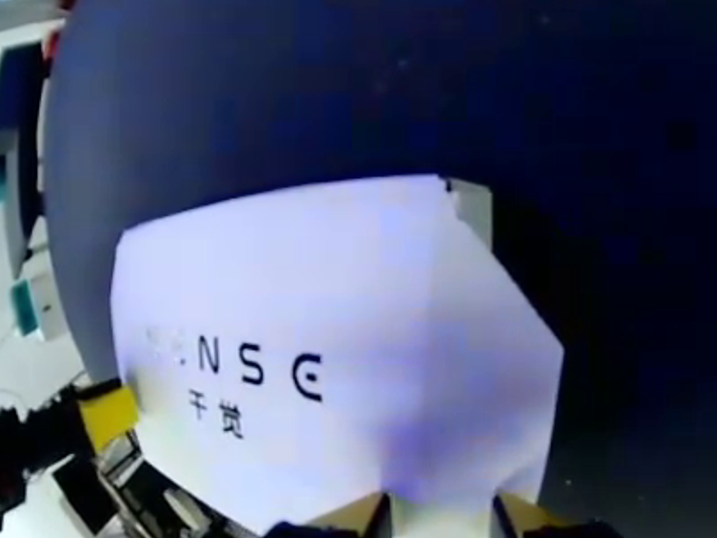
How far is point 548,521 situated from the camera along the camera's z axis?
6.8cm

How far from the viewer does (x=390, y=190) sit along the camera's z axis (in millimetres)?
99

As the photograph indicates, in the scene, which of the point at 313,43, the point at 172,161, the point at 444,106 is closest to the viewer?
the point at 444,106

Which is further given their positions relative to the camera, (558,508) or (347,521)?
(558,508)

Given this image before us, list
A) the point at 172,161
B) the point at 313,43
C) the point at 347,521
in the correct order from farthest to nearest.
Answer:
the point at 172,161
the point at 313,43
the point at 347,521

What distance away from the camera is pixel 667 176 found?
3.43 inches

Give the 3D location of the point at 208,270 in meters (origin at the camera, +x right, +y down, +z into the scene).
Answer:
(-0.061, -0.002, 0.143)

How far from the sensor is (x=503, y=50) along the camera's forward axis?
0.108 m

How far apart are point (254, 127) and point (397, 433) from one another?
0.511 feet

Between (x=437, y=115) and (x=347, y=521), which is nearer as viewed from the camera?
(x=347, y=521)

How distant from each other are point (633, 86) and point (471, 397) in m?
0.112

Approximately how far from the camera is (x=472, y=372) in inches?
3.52

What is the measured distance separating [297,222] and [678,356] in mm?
137

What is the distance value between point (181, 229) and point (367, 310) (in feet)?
0.346

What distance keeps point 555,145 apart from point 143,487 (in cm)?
273.7

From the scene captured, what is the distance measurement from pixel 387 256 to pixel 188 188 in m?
0.173

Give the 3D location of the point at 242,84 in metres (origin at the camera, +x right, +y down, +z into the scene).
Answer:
(-0.065, -0.099, 0.175)

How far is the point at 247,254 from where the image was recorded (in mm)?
129

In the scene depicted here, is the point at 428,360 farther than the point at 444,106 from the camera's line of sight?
No

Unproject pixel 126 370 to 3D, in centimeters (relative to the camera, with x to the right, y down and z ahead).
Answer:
(-15.0, 5.2, 19.7)

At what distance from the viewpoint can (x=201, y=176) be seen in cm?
20.6

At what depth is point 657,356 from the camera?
98 mm

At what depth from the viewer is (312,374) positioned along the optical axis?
0.370 feet
